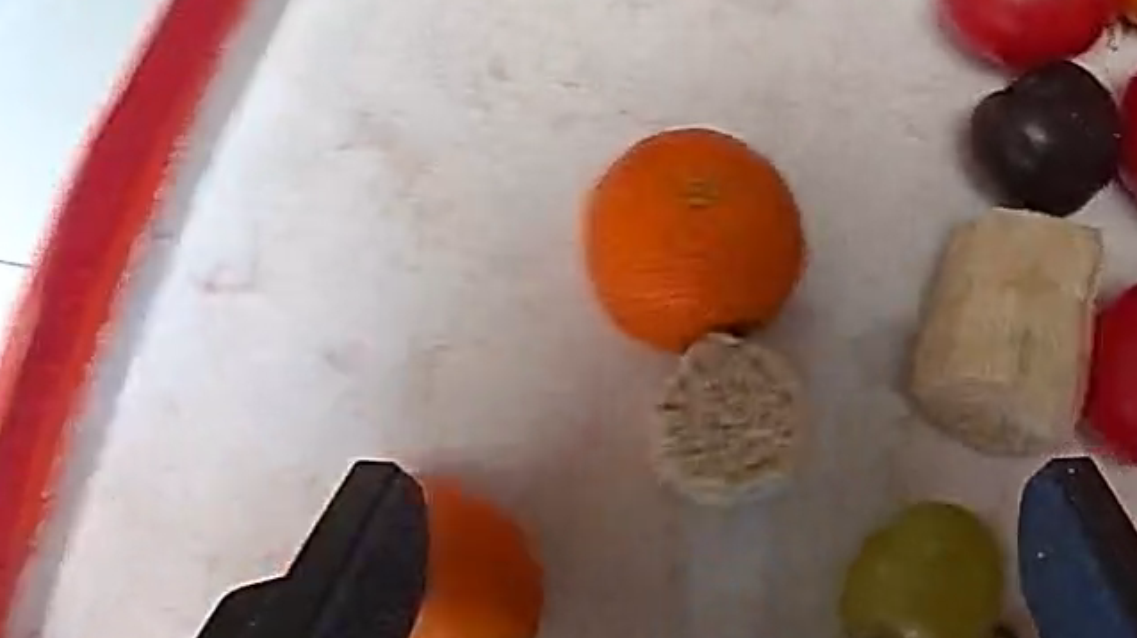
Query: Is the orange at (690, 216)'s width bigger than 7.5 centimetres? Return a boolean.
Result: False
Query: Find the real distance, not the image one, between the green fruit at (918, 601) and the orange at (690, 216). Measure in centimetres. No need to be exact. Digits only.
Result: 7
